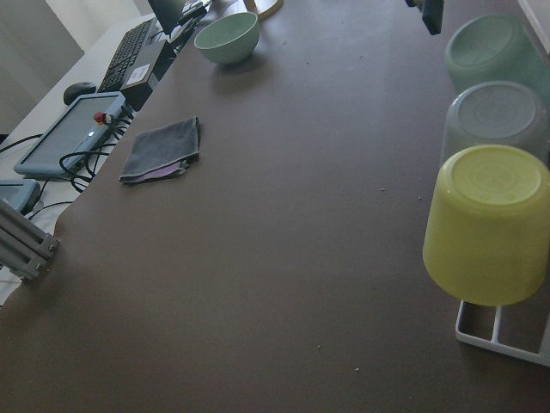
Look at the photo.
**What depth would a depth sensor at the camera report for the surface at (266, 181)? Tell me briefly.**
18.6 in, roughly.

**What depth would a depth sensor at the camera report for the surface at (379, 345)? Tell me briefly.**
12.6 in, roughly.

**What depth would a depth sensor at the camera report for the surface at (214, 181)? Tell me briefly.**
20.1 in, roughly.

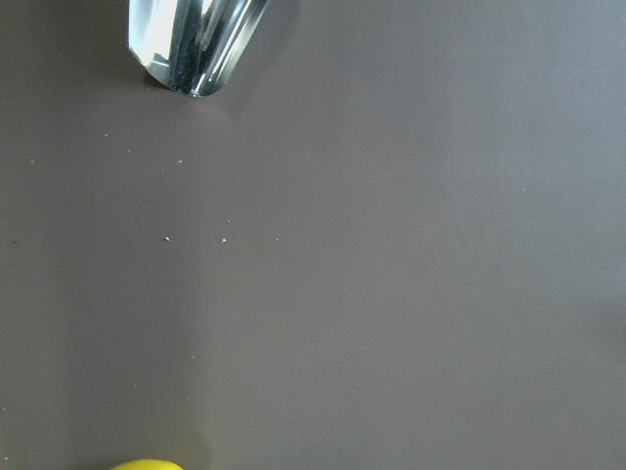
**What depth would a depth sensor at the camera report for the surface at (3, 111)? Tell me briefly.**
12.3 in, roughly.

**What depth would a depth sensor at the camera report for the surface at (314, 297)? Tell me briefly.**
13.1 in, roughly.

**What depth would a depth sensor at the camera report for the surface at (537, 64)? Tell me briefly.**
13.0 in, roughly.

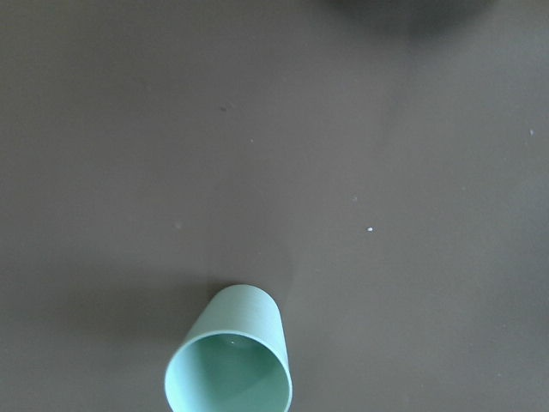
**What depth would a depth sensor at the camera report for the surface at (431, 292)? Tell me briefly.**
12.0 in, roughly.

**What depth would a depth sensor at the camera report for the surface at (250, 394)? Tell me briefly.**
10.7 in, roughly.

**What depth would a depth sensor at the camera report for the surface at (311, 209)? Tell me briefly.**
11.5 in, roughly.

